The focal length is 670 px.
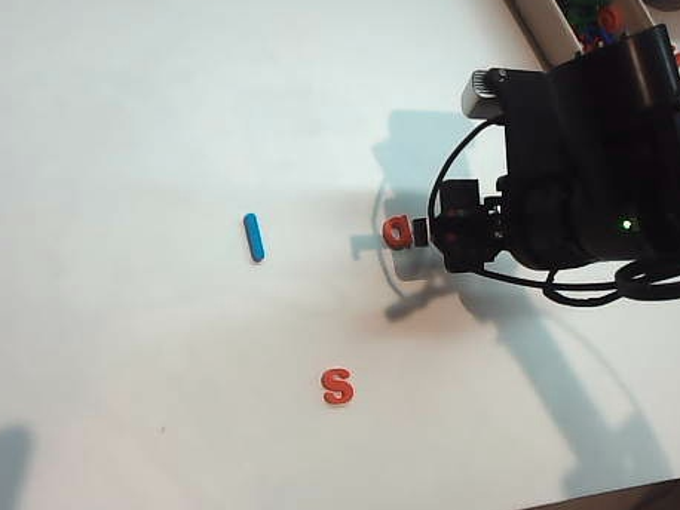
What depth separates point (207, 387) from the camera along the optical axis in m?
0.414

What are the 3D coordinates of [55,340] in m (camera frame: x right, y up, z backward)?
(-0.156, -0.048, -0.389)

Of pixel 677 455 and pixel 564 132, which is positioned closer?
pixel 564 132

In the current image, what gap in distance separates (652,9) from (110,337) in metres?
0.633

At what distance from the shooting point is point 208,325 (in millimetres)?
424

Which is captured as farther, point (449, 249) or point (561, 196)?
point (449, 249)

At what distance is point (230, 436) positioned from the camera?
0.412 metres

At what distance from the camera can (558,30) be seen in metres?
0.574

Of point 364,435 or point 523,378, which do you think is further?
point 523,378

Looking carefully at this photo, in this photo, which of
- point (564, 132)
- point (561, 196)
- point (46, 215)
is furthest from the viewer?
point (46, 215)

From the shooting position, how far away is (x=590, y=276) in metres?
0.566

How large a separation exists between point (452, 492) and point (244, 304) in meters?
0.195

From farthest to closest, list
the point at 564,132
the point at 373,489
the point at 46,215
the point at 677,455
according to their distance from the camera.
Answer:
1. the point at 677,455
2. the point at 373,489
3. the point at 46,215
4. the point at 564,132

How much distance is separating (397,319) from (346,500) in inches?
5.03

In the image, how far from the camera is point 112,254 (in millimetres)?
414

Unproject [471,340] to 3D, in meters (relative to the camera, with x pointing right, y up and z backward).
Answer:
(0.099, -0.065, -0.500)

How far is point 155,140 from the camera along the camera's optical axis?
1.454 ft

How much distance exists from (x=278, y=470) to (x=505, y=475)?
17.4 cm

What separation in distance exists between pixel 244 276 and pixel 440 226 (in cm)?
13.1

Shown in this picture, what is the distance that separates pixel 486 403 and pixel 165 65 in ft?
1.061

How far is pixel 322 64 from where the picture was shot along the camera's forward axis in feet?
1.675

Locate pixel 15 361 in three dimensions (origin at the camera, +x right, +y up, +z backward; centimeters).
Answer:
(-17.3, -5.7, -37.9)

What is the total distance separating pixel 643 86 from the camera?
0.301 metres
